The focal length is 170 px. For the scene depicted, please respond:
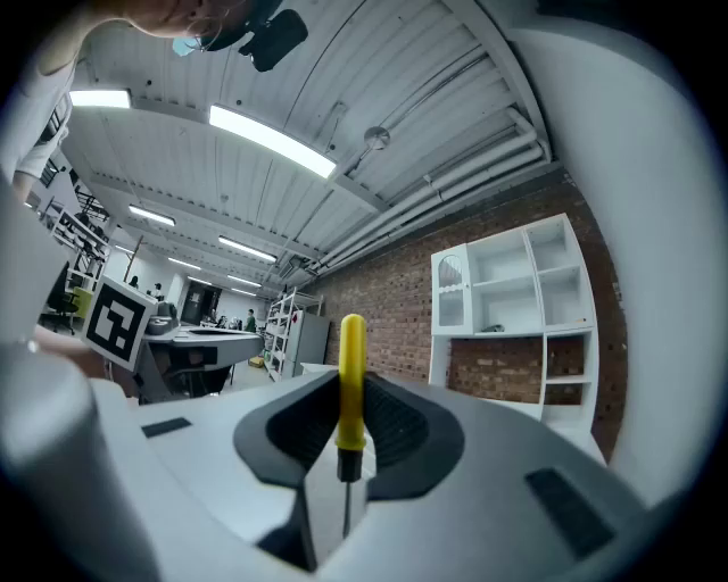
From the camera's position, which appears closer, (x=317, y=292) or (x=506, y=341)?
(x=506, y=341)

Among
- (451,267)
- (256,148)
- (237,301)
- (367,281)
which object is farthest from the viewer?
(237,301)

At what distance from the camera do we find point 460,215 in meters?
1.57

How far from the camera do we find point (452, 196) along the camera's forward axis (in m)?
1.40

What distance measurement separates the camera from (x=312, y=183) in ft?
6.32

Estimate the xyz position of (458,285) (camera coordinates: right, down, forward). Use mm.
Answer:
(699, -22, 1099)

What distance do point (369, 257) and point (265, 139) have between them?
80.08 inches

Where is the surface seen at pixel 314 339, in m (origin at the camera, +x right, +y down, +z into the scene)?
(-0.736, 0.839, 2.751)

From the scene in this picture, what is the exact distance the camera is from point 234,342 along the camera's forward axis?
0.512ft

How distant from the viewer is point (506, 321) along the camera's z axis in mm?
971

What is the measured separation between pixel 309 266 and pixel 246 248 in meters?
1.34

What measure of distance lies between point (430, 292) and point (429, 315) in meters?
0.23

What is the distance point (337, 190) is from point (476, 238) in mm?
1536

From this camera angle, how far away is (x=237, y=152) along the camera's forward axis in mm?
1447

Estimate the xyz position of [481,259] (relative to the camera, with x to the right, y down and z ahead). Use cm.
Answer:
(101.4, -24.2, 123.1)

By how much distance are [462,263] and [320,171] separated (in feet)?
4.73

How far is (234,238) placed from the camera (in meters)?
3.16

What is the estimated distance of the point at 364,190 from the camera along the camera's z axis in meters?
1.93

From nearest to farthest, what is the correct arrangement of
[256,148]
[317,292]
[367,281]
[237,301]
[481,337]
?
[481,337] < [256,148] < [367,281] < [317,292] < [237,301]

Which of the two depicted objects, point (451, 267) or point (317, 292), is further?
point (317, 292)

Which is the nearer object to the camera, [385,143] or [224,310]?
[385,143]

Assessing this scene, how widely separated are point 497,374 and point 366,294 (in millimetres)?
1820

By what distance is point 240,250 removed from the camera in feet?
12.30
